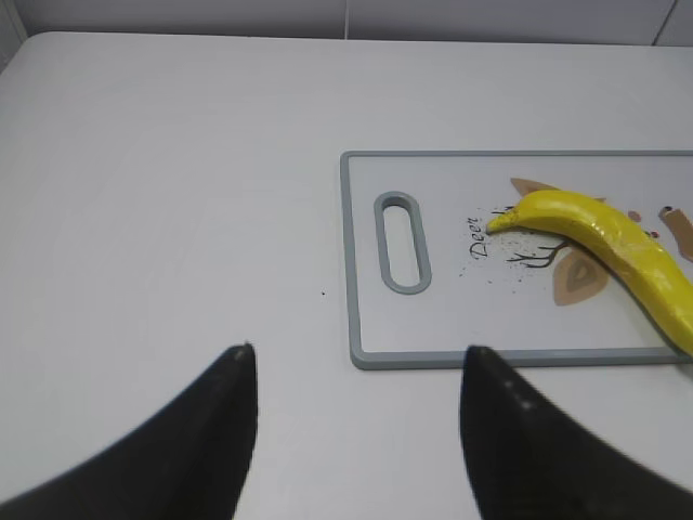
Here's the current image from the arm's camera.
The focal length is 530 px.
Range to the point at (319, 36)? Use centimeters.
67 cm.
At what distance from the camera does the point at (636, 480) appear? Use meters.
0.07 m.
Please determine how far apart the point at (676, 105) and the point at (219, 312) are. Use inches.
21 in.
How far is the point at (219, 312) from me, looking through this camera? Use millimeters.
399 mm.
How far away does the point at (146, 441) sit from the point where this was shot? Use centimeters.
8 cm.
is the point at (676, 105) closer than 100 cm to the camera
Yes.
